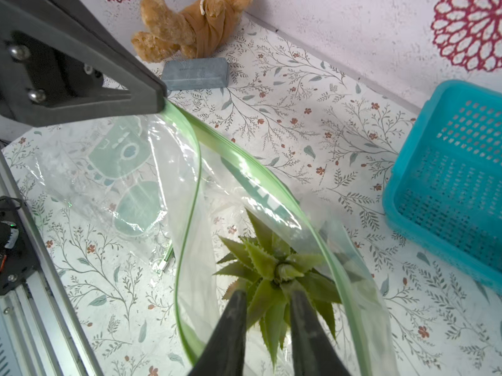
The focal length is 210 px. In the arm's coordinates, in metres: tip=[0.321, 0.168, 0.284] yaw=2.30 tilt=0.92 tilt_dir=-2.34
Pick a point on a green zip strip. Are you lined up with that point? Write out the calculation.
Green zip strip: pixel (232, 150)
Going straight down, the gripper lands at: (283, 296)
Gap right in the image ≈ -0.027 m
Gap up in the image ≈ 0.084 m
Image right, in the arm's axes = (cos(yaw), sin(yaw)) = (cos(2.30), sin(2.30)) = (-0.666, 0.746)
Image up, in the arm's axes = (-sin(yaw), cos(yaw)) = (-0.746, -0.666)
Move = gap right × image right + gap up × image up = -0.027 × (-0.666, 0.746) + 0.084 × (-0.746, -0.666) = (-0.045, -0.076) m
New position = tip + move = (0.321, 0.168) + (-0.045, -0.076) = (0.276, 0.092) m
Distance to move = √((-0.045)² + (-0.076)²) = 0.088 m
Lined up (within 0.02 m)? 0.088 ≥ 0.02, so no
